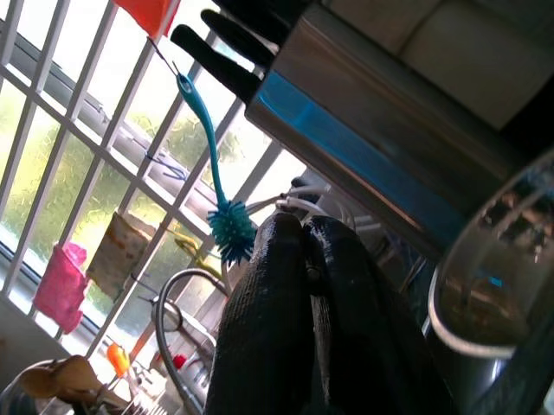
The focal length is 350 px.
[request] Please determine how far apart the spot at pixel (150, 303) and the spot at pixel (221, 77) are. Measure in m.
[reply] 0.696
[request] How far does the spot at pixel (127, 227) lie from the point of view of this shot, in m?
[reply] 0.769
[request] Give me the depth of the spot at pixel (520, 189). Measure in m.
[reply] 0.202
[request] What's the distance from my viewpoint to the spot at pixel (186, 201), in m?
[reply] 0.728
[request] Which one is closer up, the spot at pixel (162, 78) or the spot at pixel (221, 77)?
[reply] spot at pixel (221, 77)
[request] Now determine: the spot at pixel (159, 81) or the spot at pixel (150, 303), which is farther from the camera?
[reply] spot at pixel (150, 303)
